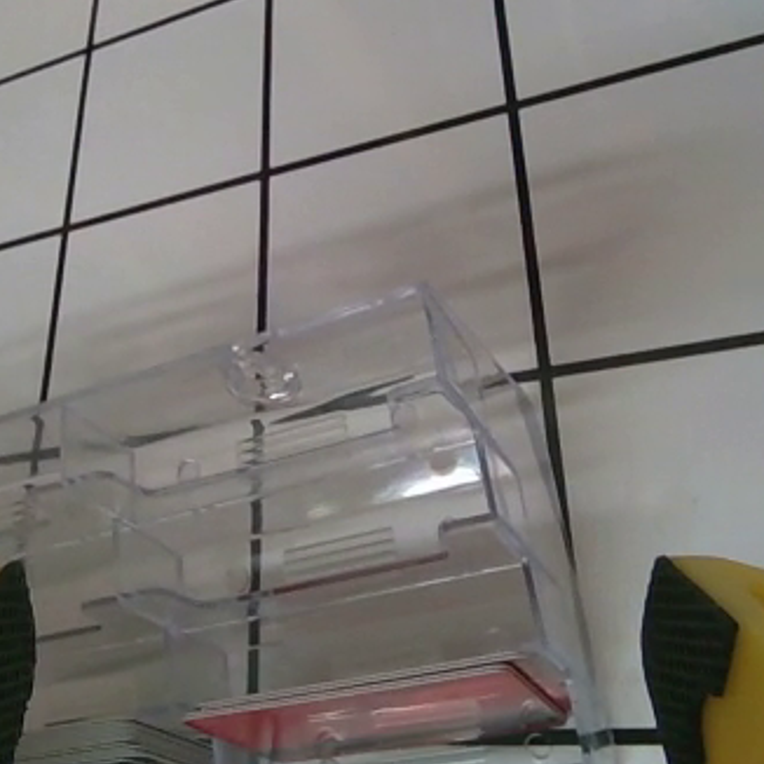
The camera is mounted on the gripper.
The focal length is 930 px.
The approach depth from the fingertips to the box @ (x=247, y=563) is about sixteen centimetres.
